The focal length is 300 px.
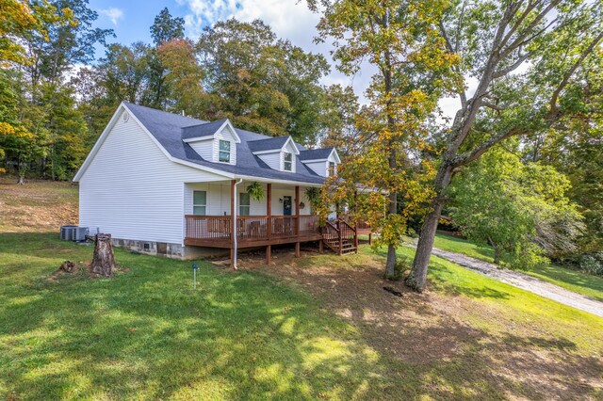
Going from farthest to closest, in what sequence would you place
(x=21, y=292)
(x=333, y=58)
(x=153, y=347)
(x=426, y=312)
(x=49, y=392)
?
(x=333, y=58) → (x=426, y=312) → (x=21, y=292) → (x=153, y=347) → (x=49, y=392)

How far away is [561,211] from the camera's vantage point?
43.1 ft

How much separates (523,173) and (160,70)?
35383mm

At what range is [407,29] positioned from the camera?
34.6 feet

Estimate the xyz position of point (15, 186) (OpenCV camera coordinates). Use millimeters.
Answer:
(-21559, -1030, 22594)

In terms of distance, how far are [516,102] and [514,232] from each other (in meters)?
5.12

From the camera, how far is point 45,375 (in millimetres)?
4051

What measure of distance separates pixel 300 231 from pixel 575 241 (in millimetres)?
19021

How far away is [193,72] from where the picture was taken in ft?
91.7

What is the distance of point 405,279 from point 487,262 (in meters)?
10.9

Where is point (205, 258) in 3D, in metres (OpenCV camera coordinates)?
(-3.83, 2.32, 12.01)

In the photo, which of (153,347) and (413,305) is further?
(413,305)

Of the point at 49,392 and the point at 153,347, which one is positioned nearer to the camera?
the point at 49,392

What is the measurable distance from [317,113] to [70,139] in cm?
2280

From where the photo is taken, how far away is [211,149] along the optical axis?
12984 mm

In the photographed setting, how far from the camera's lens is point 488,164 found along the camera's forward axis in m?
12.0

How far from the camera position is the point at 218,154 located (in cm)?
1322

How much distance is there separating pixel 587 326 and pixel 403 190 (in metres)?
7.55

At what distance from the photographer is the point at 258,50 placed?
28656mm

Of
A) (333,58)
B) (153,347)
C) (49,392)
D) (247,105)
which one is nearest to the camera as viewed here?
(49,392)

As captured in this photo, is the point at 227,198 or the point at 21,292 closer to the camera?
the point at 21,292

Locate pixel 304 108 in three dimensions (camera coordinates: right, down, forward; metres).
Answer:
(0.34, -9.55, 31.14)

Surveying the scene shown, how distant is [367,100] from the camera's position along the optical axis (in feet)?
38.1
